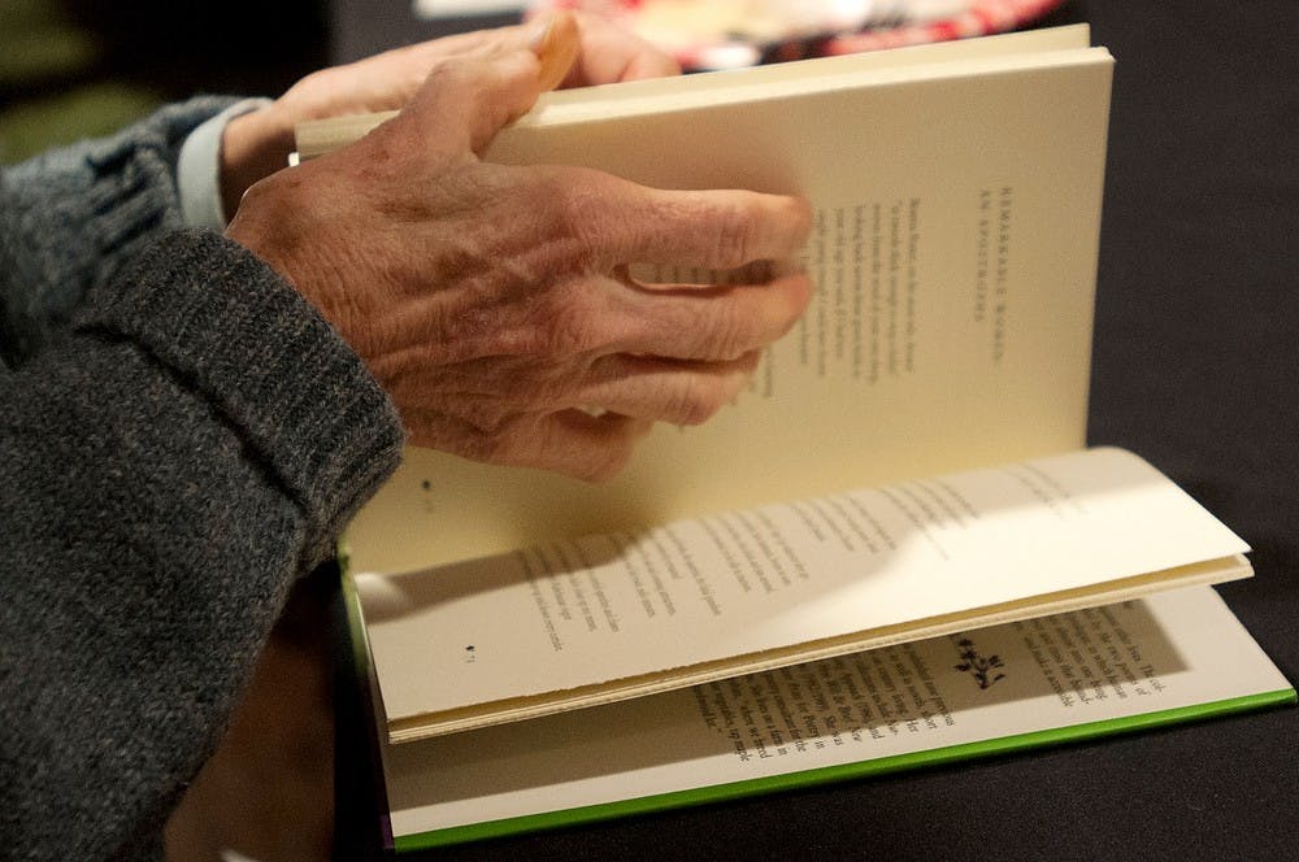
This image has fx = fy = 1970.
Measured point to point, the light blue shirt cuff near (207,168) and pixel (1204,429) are 0.31 metres apart.
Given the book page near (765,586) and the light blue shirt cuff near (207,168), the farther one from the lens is the light blue shirt cuff.
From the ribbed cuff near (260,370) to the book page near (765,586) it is 0.13 metres.
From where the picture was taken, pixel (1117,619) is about 0.49 metres away.
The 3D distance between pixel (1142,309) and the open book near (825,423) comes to 0.13 metres.
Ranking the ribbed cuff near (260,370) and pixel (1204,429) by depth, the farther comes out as pixel (1204,429).
